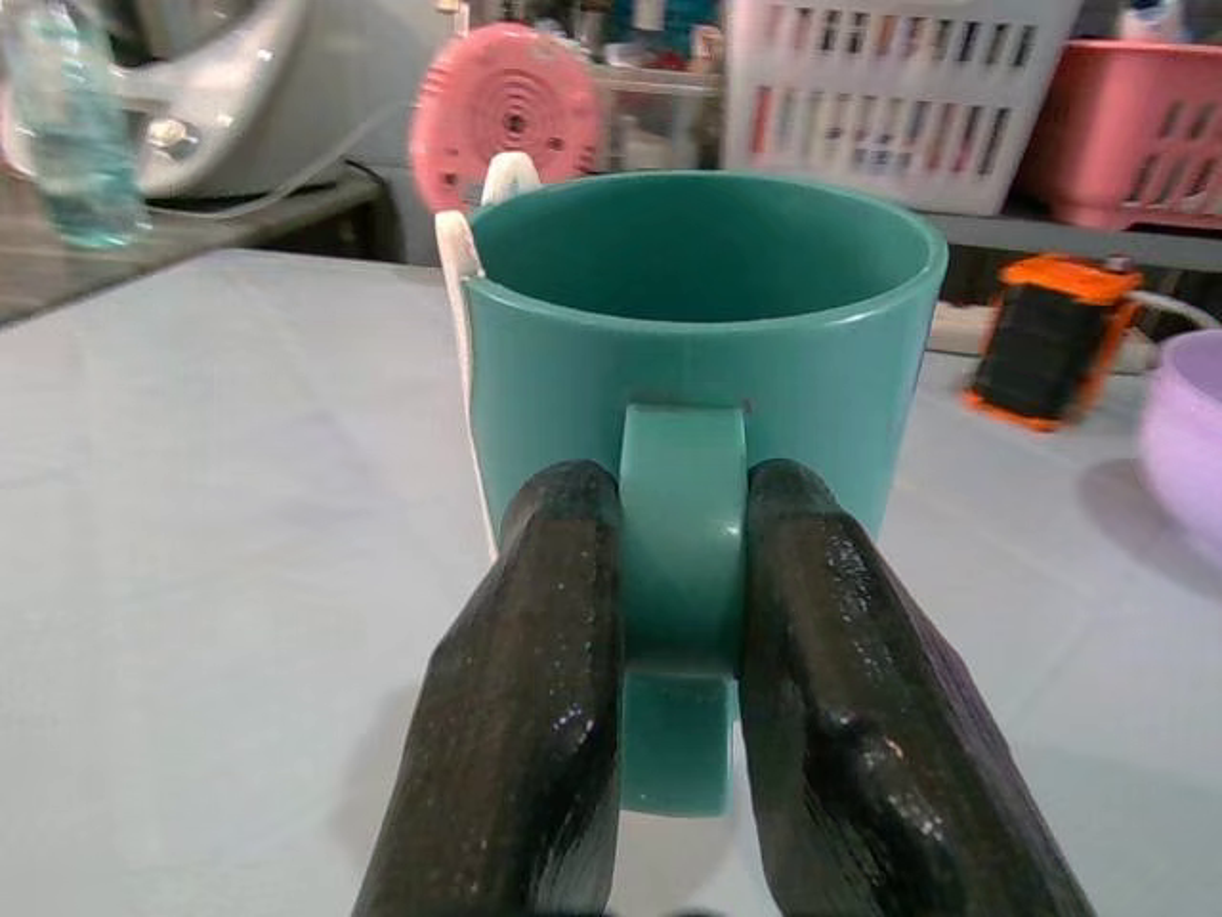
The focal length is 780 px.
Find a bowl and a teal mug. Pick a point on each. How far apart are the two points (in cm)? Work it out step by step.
Bowl: at (1180, 425), depth ≈ 31.9 cm
Teal mug: at (680, 329), depth ≈ 9.3 cm
Offset in the image plane ≈ 22.8 cm
Depth offset = 31.9 - 9.3 = 22.6 cm
Distance = √(offset in the image plane² + depth offset²) = √(22.8² + 22.6²) = 32.1 cm
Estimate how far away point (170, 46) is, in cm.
76.0
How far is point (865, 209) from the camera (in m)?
0.14
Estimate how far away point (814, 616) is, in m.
0.06
